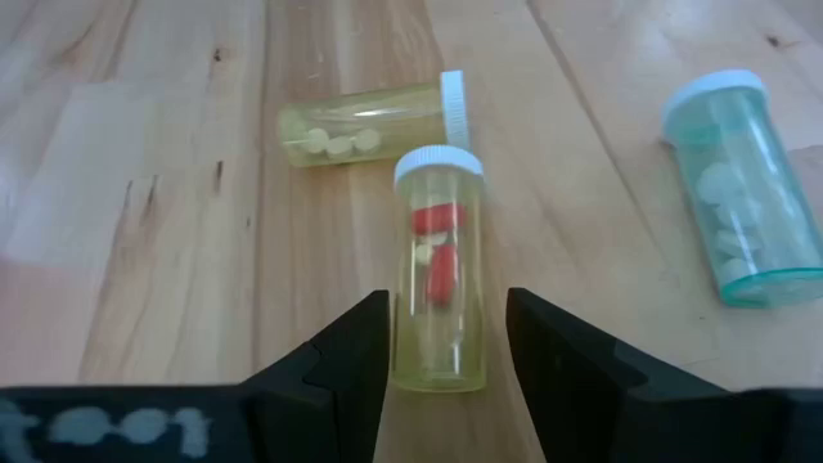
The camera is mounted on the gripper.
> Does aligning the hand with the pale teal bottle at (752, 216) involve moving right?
yes
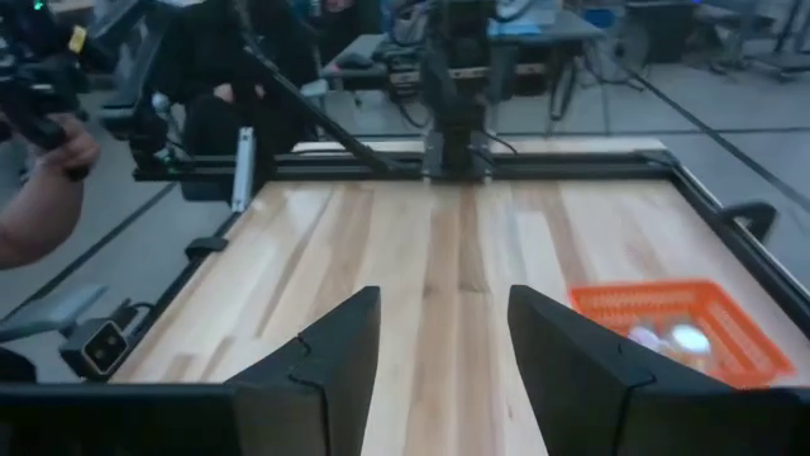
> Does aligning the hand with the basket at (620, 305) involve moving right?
yes
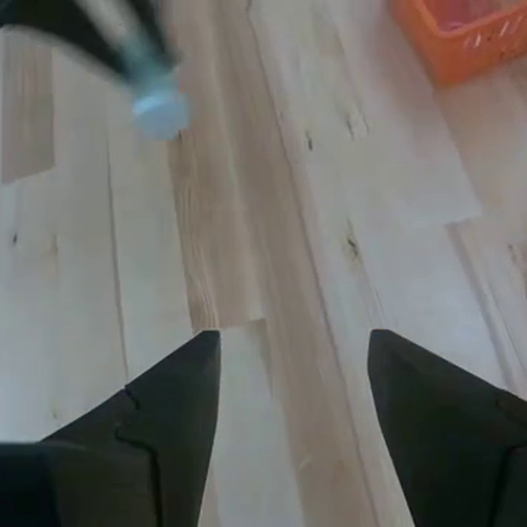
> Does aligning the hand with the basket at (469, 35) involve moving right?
yes
